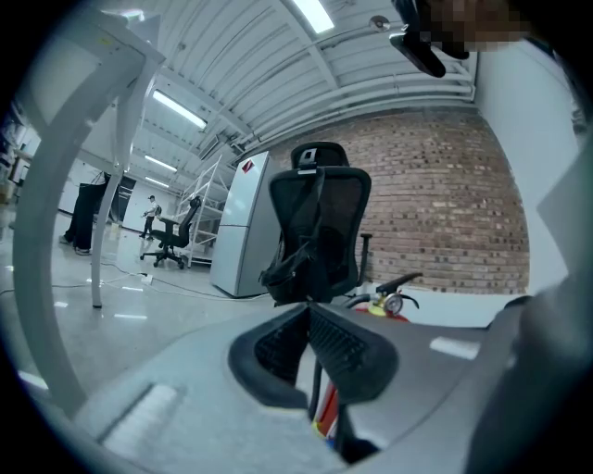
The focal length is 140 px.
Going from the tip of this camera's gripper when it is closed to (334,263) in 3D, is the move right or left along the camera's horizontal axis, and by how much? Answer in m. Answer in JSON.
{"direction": "right", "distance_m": 0.155}

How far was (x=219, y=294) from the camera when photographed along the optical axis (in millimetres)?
1095

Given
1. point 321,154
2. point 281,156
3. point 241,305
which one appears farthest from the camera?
point 281,156

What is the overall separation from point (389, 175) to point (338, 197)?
0.985m

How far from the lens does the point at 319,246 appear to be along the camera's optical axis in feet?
2.171

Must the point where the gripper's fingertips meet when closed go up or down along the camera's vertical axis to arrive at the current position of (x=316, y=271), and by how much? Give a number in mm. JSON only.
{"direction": "down", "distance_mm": 84}

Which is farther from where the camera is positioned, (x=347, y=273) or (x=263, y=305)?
(x=263, y=305)

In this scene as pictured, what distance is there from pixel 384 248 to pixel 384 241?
0.064 meters

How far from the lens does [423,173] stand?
0.991 metres

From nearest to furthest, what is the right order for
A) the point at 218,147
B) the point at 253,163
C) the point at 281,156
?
the point at 253,163 < the point at 281,156 < the point at 218,147

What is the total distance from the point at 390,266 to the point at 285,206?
0.942 metres

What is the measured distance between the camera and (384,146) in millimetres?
1249

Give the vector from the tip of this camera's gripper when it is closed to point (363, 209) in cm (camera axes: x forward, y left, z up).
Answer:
(46.5, -25.5, 15.9)

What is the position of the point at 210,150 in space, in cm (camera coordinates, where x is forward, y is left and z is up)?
(276.3, 226.2, 205.5)

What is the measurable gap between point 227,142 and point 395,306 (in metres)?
3.748

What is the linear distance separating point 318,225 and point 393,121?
1829 millimetres

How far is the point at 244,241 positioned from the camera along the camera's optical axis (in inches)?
45.61

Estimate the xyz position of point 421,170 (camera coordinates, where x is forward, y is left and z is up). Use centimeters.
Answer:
(100.7, -109.9, 59.0)

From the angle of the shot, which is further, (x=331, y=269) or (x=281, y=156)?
(x=281, y=156)

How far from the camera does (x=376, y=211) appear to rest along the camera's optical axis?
1.174m

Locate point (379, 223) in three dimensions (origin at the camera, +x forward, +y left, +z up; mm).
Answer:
(1138, -670, 91)

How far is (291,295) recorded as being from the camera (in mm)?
496

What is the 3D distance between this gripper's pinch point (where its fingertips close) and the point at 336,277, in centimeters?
62.0

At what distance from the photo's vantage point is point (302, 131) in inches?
79.21

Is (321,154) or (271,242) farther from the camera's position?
(271,242)

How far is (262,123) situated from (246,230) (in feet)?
8.064

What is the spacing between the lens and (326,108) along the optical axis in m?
1.506
